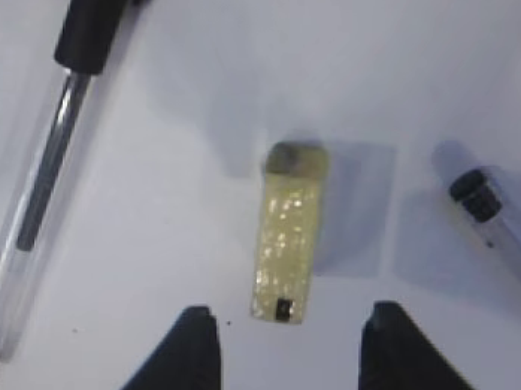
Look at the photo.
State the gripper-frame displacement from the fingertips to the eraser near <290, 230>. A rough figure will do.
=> right by 0.00 m, up by 0.00 m, forward by 0.03 m
